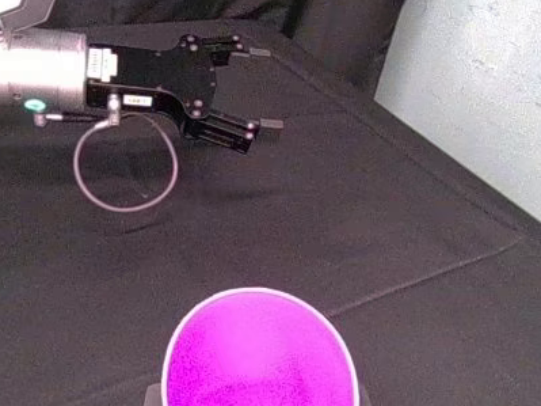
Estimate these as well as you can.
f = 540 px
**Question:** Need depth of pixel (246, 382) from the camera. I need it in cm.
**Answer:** About 18.8 centimeters from the camera.

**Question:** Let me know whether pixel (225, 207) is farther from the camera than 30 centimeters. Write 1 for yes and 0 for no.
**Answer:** 1

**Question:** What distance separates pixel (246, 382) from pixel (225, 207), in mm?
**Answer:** roughly 311 millimeters

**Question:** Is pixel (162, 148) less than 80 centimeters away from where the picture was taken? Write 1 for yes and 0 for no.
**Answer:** 1

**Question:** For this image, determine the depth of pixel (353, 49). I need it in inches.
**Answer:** Close to 35.3 inches.

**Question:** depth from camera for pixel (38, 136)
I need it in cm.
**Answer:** Roughly 53.2 centimeters from the viewpoint.

